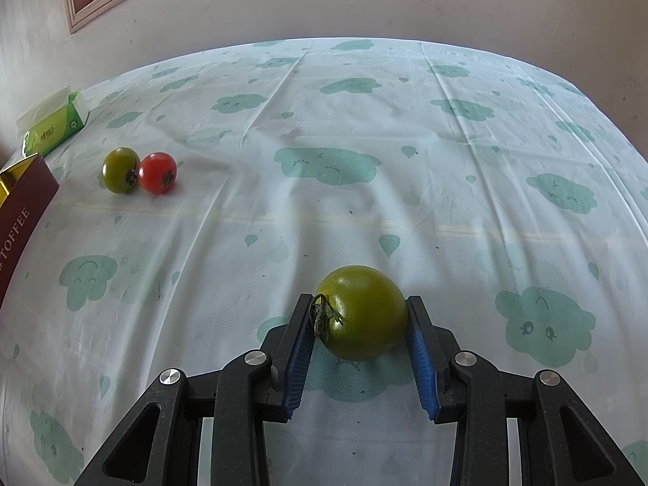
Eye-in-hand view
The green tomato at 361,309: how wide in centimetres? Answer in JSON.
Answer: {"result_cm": 3.4}
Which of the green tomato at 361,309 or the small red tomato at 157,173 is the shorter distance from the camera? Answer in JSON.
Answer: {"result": "green tomato"}
